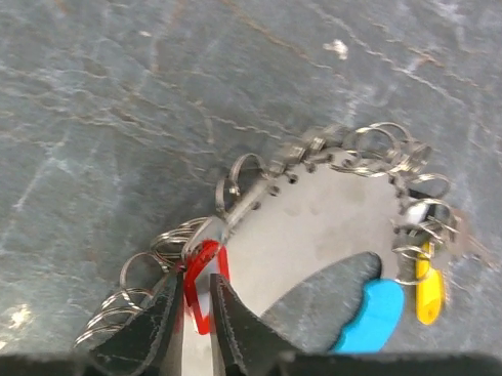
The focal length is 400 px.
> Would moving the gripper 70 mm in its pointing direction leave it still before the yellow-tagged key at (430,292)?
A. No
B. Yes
A.
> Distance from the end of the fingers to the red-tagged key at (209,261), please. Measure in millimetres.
12 mm
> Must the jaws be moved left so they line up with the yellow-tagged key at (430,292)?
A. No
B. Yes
A.
